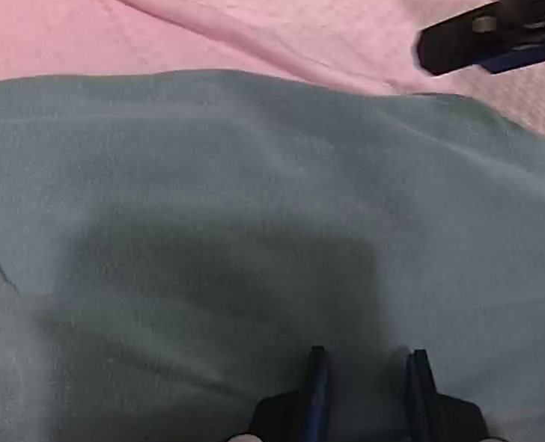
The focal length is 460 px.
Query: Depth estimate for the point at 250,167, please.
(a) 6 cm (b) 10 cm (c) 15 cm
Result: (c)
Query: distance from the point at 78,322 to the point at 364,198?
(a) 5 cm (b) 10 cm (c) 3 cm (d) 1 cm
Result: (b)
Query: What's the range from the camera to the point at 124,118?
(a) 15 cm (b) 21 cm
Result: (a)
